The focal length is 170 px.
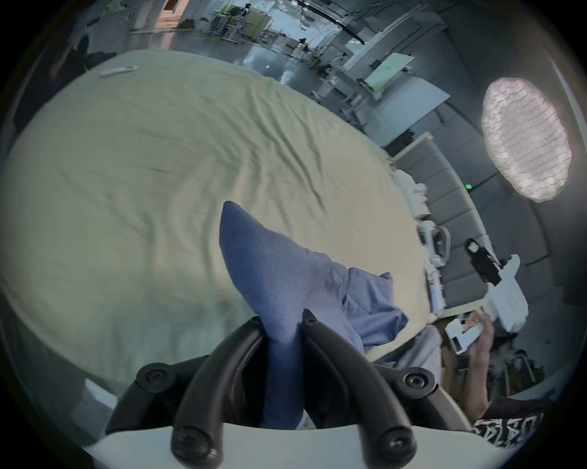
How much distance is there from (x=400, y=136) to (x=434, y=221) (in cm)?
227.9

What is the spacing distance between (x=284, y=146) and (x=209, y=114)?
216 millimetres

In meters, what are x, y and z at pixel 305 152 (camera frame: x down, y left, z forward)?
(-0.239, -0.035, 0.466)

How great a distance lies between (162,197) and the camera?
0.212 metres

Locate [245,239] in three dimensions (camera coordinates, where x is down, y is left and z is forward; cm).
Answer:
(0.2, 2.8, 9.9)

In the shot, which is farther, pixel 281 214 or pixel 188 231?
pixel 281 214

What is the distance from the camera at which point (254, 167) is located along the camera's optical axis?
335 mm

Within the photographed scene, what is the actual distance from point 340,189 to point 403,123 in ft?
9.702

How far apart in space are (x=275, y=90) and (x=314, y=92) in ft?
9.333

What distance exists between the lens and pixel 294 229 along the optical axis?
0.327m

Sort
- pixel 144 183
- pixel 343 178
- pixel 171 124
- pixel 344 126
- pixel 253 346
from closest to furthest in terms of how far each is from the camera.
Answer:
pixel 253 346
pixel 144 183
pixel 171 124
pixel 343 178
pixel 344 126

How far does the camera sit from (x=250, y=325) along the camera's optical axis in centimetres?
8.7

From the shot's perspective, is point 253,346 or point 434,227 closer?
point 253,346

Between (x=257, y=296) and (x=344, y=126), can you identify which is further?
(x=344, y=126)

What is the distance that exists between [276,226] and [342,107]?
4.462m

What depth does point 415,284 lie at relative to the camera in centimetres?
53.0

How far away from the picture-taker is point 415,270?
1.884 feet

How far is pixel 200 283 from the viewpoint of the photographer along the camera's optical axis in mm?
203

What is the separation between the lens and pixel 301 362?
76 millimetres

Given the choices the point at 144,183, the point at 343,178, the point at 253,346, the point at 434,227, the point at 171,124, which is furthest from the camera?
the point at 434,227

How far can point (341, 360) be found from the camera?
5.7 cm

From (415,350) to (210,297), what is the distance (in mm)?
611

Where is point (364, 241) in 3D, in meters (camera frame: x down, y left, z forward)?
(0.016, -0.192, 0.446)
